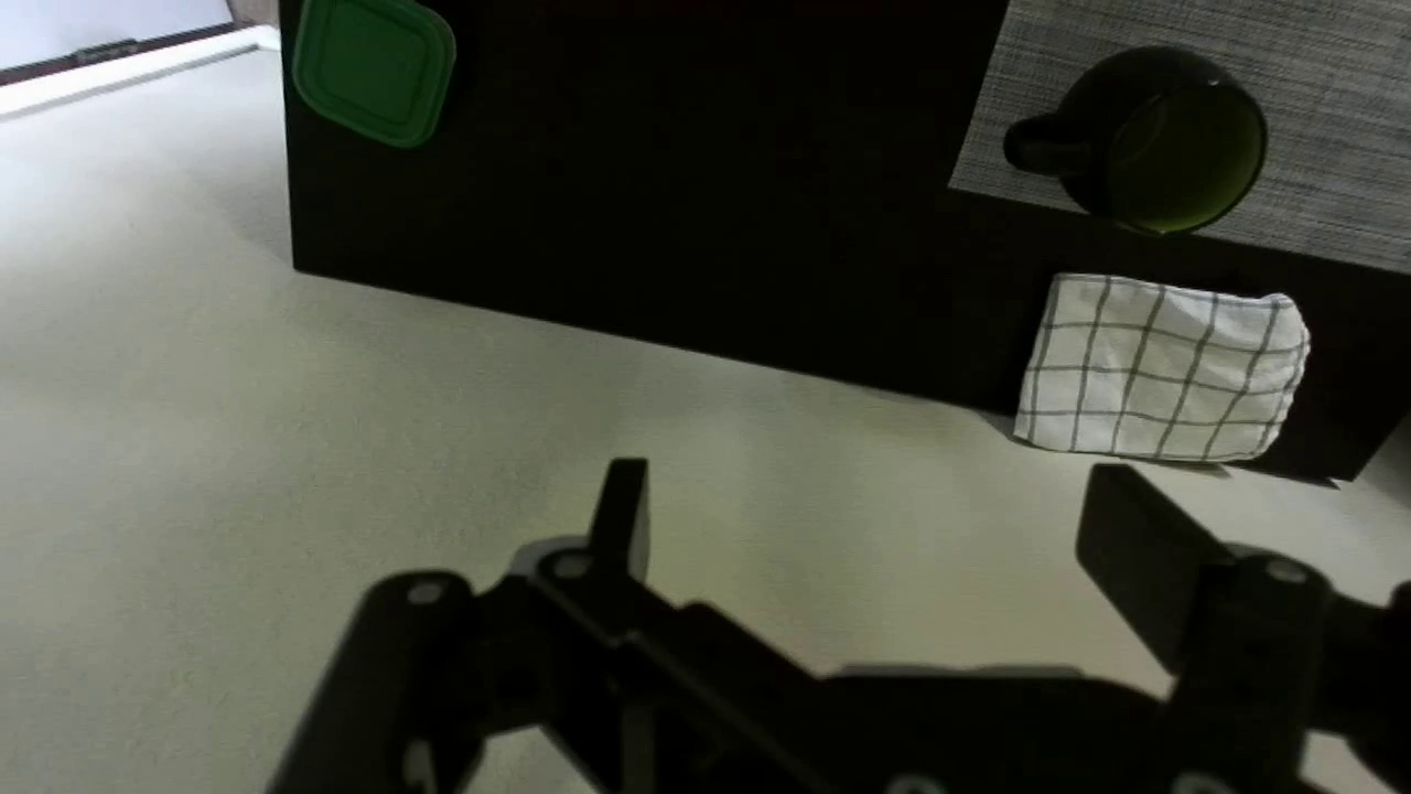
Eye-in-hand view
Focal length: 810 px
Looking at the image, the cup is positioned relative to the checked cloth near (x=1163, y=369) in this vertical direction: up.
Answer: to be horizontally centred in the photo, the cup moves left.
